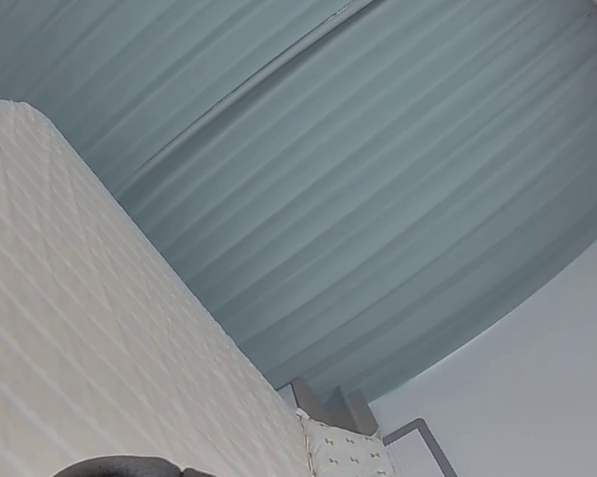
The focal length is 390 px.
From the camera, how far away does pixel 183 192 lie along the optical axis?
5.250 feet

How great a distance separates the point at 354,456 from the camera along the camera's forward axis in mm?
1453

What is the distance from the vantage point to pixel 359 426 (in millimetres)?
1761

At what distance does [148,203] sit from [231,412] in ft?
3.236

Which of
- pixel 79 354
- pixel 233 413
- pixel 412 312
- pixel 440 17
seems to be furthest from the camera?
pixel 412 312

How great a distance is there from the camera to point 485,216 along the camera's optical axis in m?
1.878

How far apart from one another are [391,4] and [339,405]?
1.875 metres

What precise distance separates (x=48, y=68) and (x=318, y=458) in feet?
6.449

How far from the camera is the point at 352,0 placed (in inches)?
61.71

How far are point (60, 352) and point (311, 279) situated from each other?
1.346m

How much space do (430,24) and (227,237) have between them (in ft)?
4.246

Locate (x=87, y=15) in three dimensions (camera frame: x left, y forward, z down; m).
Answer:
(0.818, 1.381, -0.995)

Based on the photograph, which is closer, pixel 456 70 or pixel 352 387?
pixel 456 70

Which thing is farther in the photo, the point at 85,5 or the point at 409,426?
the point at 409,426

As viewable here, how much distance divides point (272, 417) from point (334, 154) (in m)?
1.081

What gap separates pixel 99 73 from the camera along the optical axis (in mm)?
1440

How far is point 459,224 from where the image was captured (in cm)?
186.3

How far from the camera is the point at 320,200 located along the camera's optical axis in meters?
1.717

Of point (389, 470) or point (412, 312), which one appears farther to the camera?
point (412, 312)

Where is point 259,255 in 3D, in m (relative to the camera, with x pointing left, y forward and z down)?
(0.168, 1.724, 0.076)

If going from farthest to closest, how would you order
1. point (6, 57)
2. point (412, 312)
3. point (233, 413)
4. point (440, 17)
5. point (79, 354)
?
point (412, 312), point (440, 17), point (6, 57), point (233, 413), point (79, 354)

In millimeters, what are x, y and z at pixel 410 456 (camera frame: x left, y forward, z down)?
(-531, 1539, 897)

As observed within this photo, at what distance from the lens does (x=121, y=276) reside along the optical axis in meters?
0.922
